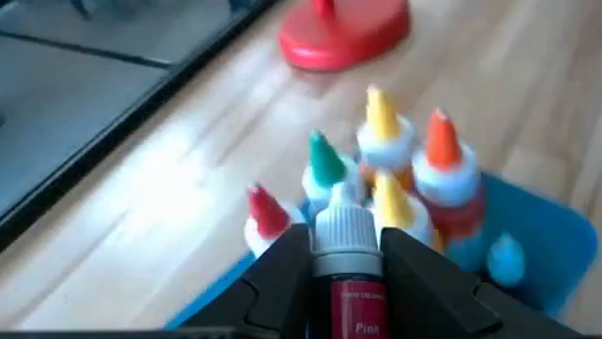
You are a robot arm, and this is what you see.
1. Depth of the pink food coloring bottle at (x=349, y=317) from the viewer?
3.3 in
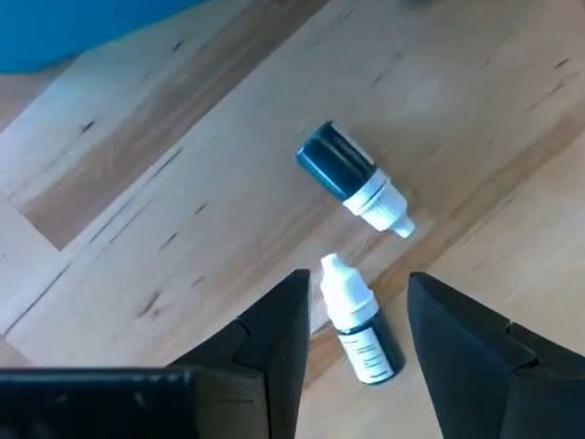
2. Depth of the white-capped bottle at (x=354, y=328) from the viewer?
5.5 in
